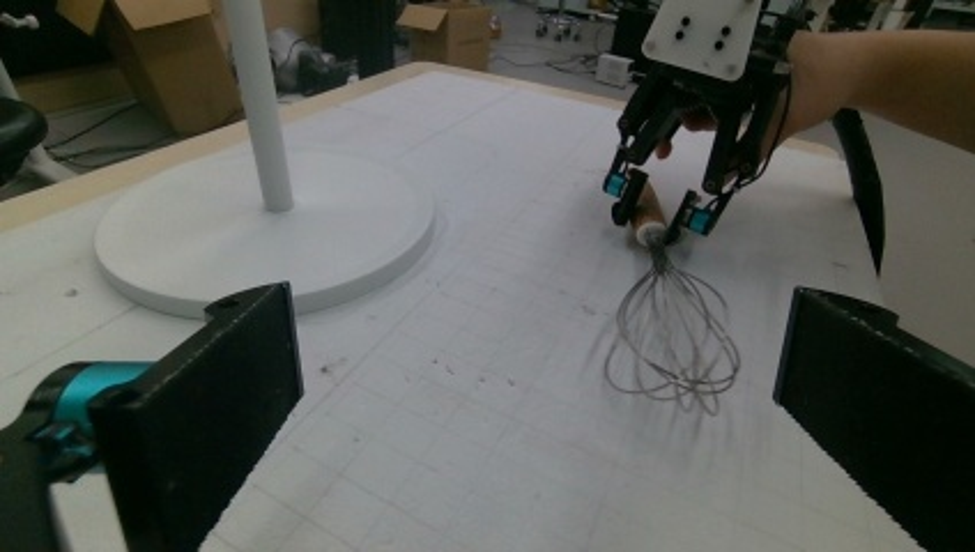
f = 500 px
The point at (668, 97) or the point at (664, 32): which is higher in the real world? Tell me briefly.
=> Of the point at (668, 97) and the point at (664, 32), the point at (664, 32) is higher.
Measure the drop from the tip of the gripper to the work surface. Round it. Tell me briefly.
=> To bring its tips level with the work surface, the hand must descend 11 cm.
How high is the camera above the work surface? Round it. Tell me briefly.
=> The camera is 18 cm above the work surface.
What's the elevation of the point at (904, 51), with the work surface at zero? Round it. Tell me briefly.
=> Measured up from the work surface, the point at (904, 51) is at 13 cm.
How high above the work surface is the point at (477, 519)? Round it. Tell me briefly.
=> Relative to the work surface, the height of the point at (477, 519) is 0 cm.
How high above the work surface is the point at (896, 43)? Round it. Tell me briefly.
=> The point at (896, 43) is 13 cm above the work surface.
